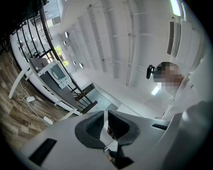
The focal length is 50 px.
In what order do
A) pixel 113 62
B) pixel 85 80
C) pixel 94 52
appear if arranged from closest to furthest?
pixel 113 62
pixel 94 52
pixel 85 80

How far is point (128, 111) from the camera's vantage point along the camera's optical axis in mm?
2270

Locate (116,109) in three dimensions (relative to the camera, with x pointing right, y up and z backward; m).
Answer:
(0.940, -2.131, -4.265)

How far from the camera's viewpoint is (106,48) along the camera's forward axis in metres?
3.008

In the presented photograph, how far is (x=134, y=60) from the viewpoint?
2.009 m

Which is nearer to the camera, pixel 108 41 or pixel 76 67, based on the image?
pixel 108 41

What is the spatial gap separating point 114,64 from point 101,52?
1624 millimetres

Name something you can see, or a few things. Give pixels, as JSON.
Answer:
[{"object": "vent", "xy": [171, 38]}]

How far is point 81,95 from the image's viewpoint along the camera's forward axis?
370.7 cm

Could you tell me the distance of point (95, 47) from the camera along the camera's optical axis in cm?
346.1

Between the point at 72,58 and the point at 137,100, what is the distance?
30.394ft

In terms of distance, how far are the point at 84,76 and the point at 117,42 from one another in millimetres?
4968

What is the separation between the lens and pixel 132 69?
93.34 inches

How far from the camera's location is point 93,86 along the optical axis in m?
6.026

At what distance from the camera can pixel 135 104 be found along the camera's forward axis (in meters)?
2.397

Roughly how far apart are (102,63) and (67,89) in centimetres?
378.3

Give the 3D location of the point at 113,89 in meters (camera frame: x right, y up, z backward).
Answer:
(0.507, -0.246, -3.415)

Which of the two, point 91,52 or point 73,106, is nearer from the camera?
point 73,106
